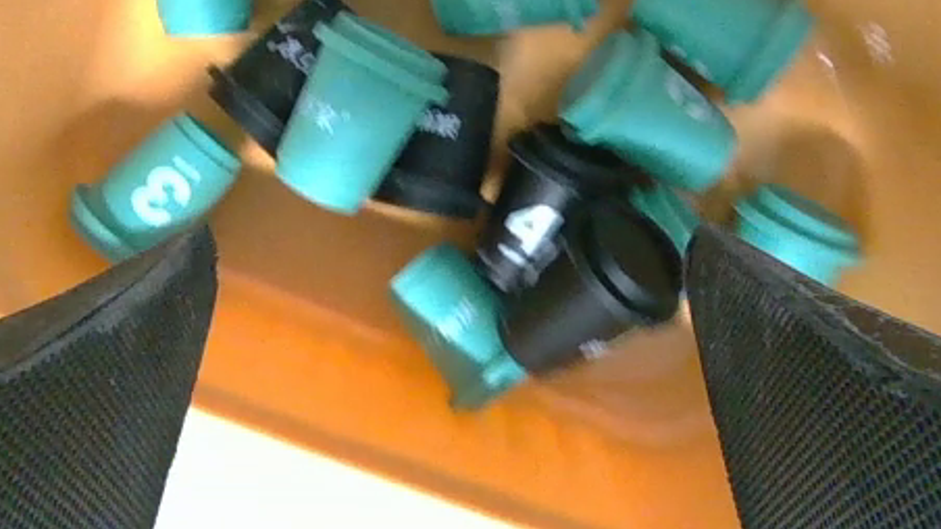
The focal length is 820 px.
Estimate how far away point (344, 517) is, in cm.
25.7
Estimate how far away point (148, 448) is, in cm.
11.8
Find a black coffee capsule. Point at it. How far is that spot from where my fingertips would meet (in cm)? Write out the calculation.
Where the fingertips would meet: at (431, 253), depth ≈ 14.9 cm
Black coffee capsule: at (613, 280), depth ≈ 19.2 cm
Ahead = object depth − fingertip depth = 19.2 − 14.9 = 4.3 cm
Right of the fingertips ≈ 4.1 cm
Down from the fingertips ≈ 1.2 cm
Straight-line distance = √(ahead² + right² + down²) = √(4.3² + 4.1² + 1.2²) = 6.1 cm
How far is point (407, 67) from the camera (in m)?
0.200
